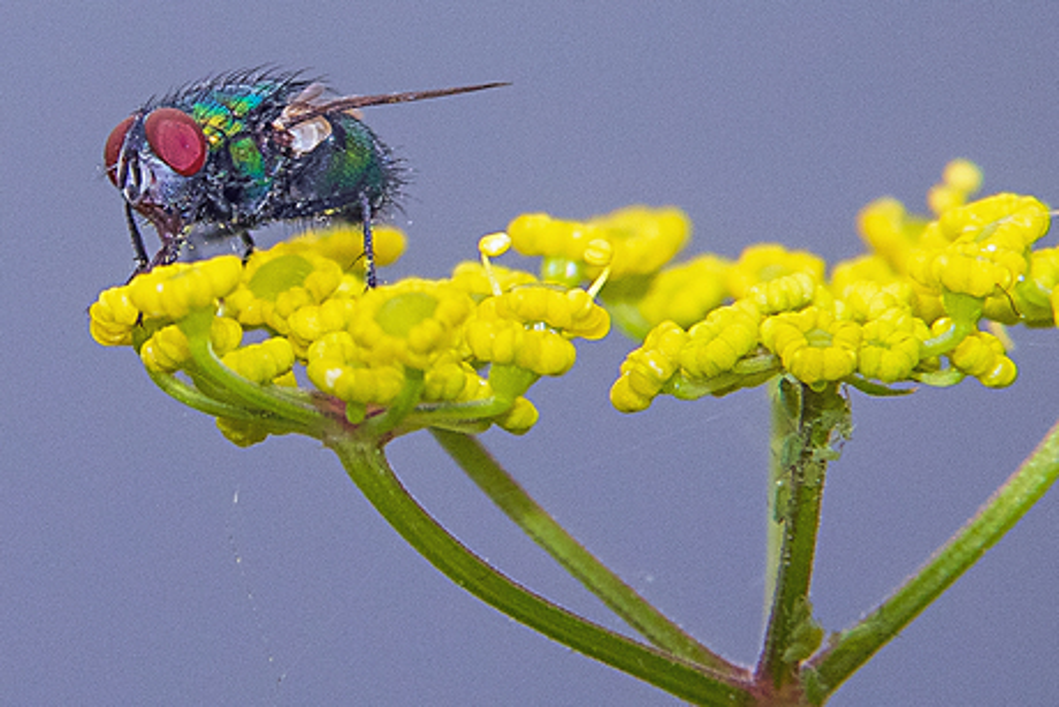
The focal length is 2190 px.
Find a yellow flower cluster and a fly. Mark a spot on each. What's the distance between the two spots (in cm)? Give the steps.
Yellow flower cluster: pixel (353, 330), depth ≈ 5.5 cm
Fly: pixel (252, 162), depth ≈ 6.6 cm
Offset across the image ≈ 0.7 cm
Depth offset = 6.6 - 5.5 = 1.1 cm
Distance = √(offset across the image² + depth offset²) = √(0.7² + 1.1²) = 1.3 cm
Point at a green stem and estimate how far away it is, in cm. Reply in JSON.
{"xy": [800, 521], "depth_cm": 5.6}
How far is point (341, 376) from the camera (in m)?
0.055
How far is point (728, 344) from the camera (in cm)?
5.6
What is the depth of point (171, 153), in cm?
6.3
